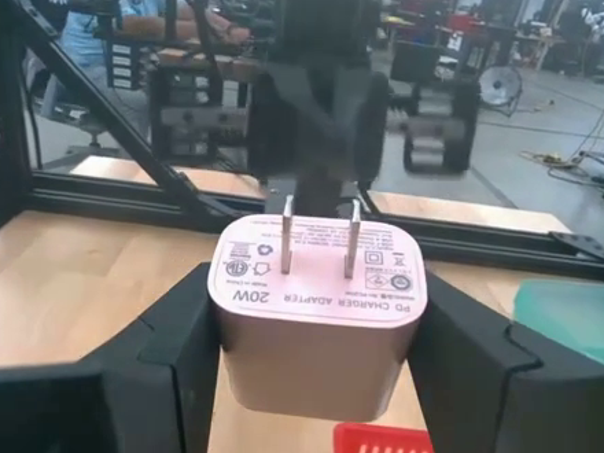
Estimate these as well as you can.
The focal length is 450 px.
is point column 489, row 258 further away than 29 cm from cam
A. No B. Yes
B
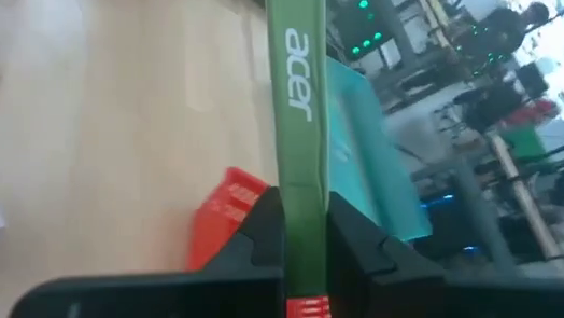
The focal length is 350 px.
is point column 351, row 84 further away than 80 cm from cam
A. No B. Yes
A
